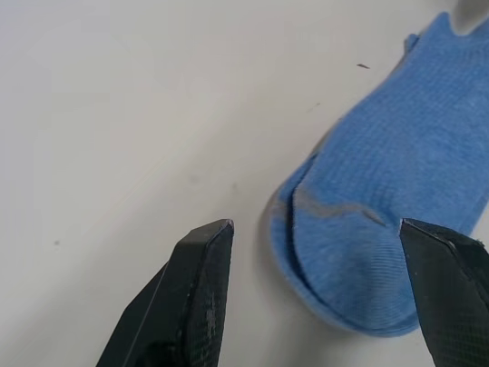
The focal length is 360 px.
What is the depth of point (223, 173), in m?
0.152
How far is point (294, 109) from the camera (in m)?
0.174
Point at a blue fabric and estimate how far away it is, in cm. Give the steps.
Position in the image: (424, 151)
Endpoints: (349, 112), (481, 209)
Apparent size = √((481 - 349)² + (209 - 112)²) = 164 px
True size ≈ 7.7 cm
Depth = focal length · true size / apparent size = 360 · 7.7 / 164 = 16.9 cm
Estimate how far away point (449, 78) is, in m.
0.195
